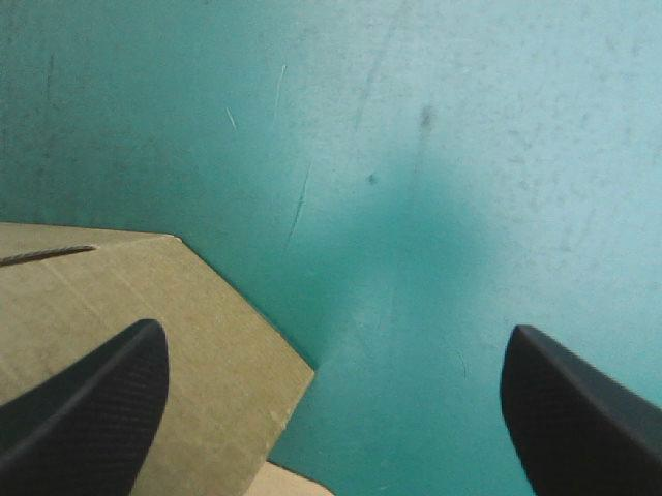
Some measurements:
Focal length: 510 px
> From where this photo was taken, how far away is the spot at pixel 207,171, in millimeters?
Roughly 259 millimeters from the viewpoint.
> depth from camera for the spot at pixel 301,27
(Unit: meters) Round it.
That's 0.24 meters.
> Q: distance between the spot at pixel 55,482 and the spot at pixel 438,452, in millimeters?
Straight line: 216 millimeters.
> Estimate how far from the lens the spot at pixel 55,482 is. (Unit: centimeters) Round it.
Looks like 8 centimeters.
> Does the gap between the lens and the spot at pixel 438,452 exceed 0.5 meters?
No.
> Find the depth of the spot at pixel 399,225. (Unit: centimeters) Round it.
The spot at pixel 399,225 sits about 25 centimeters away.
